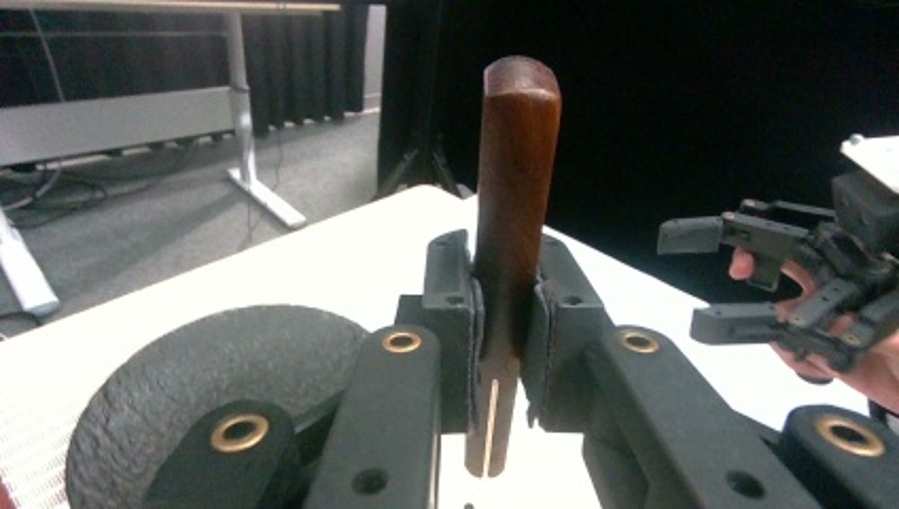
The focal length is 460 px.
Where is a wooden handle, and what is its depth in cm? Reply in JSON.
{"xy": [522, 100], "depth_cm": 7.1}
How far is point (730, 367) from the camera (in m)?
0.446
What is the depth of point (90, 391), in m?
0.332
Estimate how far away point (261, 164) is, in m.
2.044
